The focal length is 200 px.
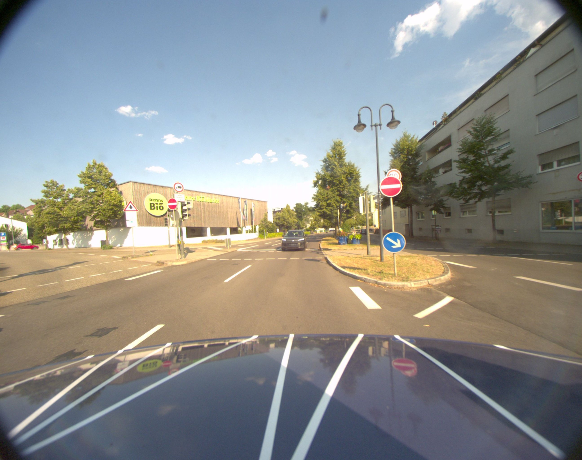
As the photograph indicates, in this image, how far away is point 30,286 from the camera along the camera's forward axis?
705 centimetres

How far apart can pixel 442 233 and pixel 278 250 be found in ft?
72.9

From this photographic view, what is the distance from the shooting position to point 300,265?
9841mm

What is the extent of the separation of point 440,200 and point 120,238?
40.0m

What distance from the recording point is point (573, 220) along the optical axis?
12.5m

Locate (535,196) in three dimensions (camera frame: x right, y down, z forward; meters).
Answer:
(17.43, -2.54, 14.62)

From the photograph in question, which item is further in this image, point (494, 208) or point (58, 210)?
point (58, 210)

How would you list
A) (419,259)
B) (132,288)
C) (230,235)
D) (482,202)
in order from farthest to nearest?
(230,235)
(482,202)
(419,259)
(132,288)

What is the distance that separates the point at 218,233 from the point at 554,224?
46042 mm

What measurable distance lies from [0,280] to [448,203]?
35.3m

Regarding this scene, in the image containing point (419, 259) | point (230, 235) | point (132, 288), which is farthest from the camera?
point (230, 235)

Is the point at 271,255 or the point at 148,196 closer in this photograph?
the point at 271,255

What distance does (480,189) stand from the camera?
16329 millimetres

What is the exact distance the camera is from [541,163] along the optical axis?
14206mm

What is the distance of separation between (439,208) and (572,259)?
14251 millimetres

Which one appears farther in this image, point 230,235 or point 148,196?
point 230,235

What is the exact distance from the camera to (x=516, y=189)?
48.4 ft

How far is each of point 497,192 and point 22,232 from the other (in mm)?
116514

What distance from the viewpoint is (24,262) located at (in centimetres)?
1457

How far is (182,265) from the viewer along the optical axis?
10093 millimetres

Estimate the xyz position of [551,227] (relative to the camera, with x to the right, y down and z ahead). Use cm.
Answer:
(1806, -33, 1422)

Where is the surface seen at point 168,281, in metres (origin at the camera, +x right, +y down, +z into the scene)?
(-4.43, 1.74, 7.29)

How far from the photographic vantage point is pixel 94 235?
100ft
